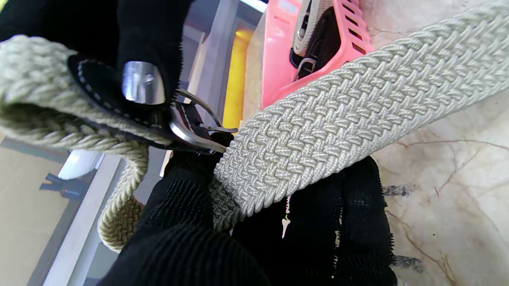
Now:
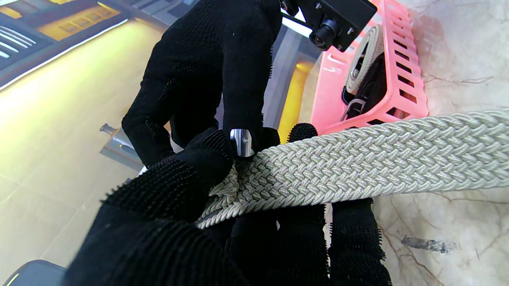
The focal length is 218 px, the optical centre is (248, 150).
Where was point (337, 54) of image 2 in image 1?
[280, 14]
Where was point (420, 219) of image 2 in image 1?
[380, 169]
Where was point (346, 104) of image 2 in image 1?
[296, 66]
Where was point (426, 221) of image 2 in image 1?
[385, 169]
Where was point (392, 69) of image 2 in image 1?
[343, 22]
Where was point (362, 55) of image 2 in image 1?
[306, 13]
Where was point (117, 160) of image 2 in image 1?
[28, 154]
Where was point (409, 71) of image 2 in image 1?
[357, 25]
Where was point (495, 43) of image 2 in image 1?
out of view
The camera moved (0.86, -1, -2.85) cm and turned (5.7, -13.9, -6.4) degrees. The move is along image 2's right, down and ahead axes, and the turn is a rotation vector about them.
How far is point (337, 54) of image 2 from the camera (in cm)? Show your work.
In image 1: (280, 14)
Lens distortion: small
With the camera's turn undone = (280, 14) rotated by (-5.7, 13.9, 6.4) degrees = (348, 41)
Disparity in y = 41 - 54 = -13 px
Pixels from centre = 41 - 150 = -109 px
Depth = (focal length * move down - pixels from centre * move ahead) / disparity = (218 * (-1) - (-109) * (-2.85)) / (-13) = (-218 - 310.65) / (-13) = -528.65 / (-13) = 40.7 cm
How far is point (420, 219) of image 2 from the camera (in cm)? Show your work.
In image 1: (380, 169)
Lens distortion: small
With the camera's turn undone = (380, 169) rotated by (-5.7, 13.9, 6.4) degrees = (465, 219)
Disparity in x = 465 - 420 = 45 px
Pixels from centre = 465 - 248 = 217 px
Depth = (focal length * move right - pixels from centre * move ahead) / disparity = (218 * 0.86 - 217 * (-2.85)) / 45 = (187.48 - (-618.45)) / 45 = 805.93 / 45 = 17.9 cm
